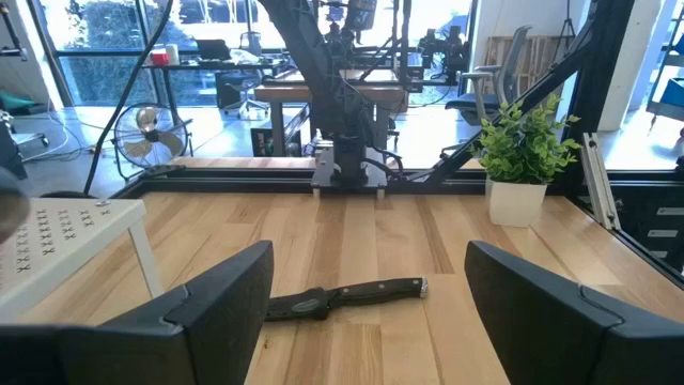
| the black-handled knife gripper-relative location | 4.3 cm left, 15.3 cm down, 17.7 cm forward |
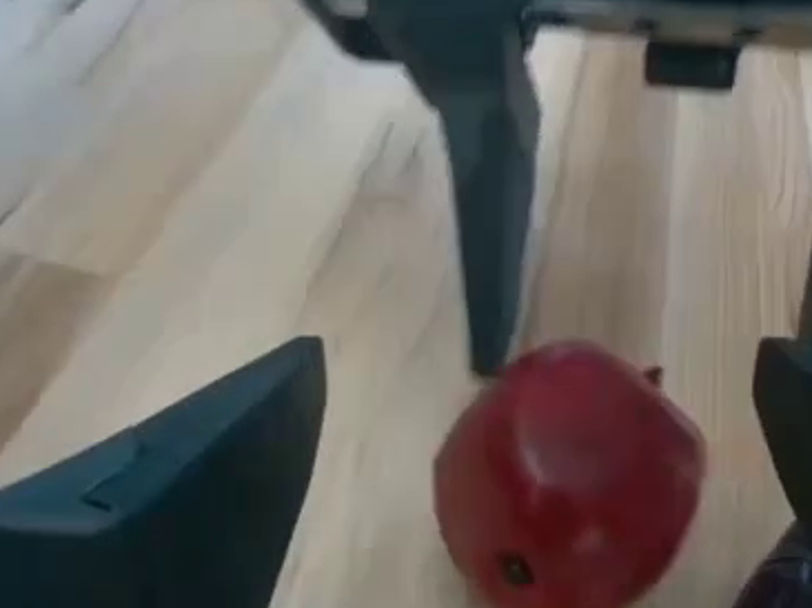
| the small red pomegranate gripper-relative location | 0.2 cm right, 1.3 cm down, 0.5 cm back |
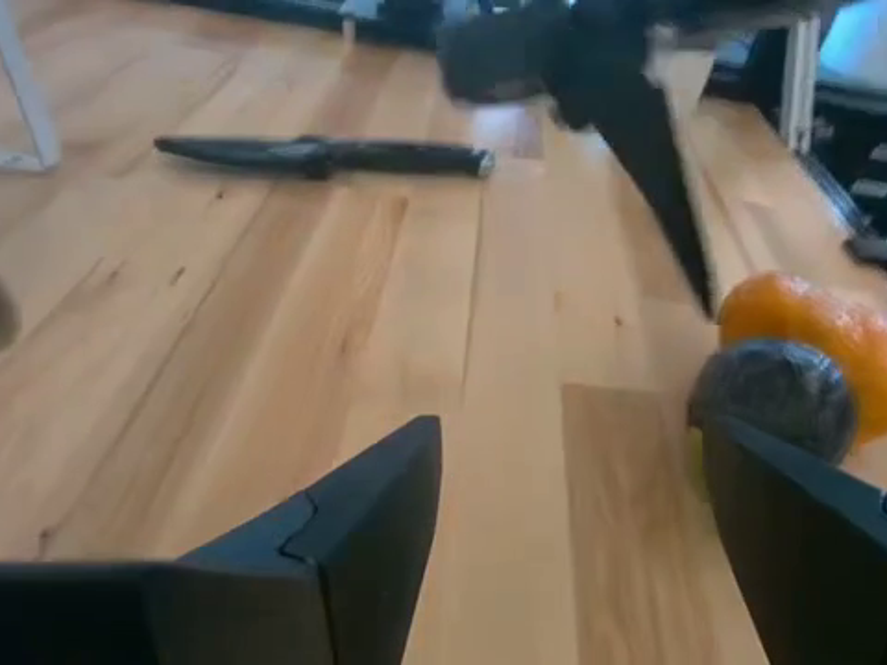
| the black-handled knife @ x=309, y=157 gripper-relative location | 14.2 cm left, 3.5 cm up, 27.4 cm forward |
